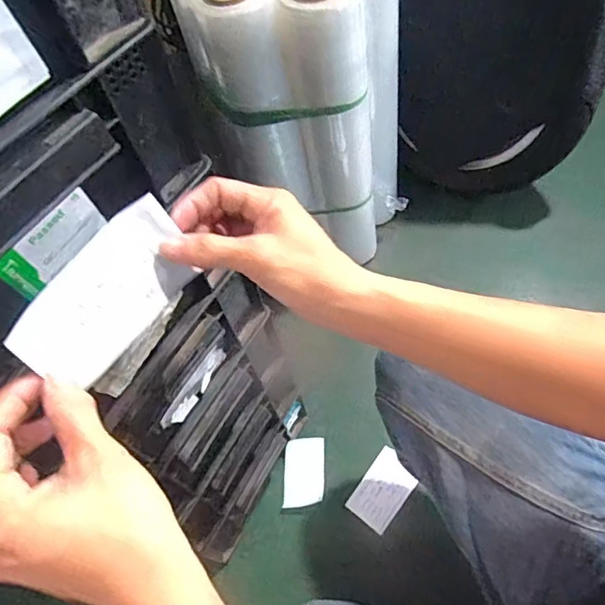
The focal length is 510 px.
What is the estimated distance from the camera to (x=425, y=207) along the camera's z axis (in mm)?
1007

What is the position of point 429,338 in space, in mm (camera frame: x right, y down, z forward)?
(77, 21, 305)

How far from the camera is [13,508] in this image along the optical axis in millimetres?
230

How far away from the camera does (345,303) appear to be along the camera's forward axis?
0.300 m

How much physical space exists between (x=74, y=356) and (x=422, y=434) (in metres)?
0.351

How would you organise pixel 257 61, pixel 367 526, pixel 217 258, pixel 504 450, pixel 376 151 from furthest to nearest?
pixel 376 151
pixel 367 526
pixel 257 61
pixel 504 450
pixel 217 258

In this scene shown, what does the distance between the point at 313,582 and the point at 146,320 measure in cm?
56.5

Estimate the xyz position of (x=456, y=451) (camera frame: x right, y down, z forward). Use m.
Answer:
(0.146, 0.139, 0.481)

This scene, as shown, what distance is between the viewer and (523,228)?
1.023 meters

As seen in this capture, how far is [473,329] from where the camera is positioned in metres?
0.305

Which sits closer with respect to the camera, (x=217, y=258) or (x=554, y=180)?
(x=217, y=258)

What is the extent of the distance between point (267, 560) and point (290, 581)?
41 mm

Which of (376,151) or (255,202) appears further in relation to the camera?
(376,151)

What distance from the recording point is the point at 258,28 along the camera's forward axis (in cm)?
57.3

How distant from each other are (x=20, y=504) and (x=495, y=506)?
1.278ft

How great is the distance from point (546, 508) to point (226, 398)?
0.315 m

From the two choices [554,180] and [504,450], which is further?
[554,180]

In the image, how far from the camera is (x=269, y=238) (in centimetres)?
29.8

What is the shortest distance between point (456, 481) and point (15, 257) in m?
0.412

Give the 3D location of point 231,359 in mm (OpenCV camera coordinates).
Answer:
(-70, 57, 538)

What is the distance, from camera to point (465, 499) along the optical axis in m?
0.486

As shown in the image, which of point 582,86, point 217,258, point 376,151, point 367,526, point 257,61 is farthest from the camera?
point 582,86

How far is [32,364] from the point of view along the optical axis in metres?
0.261
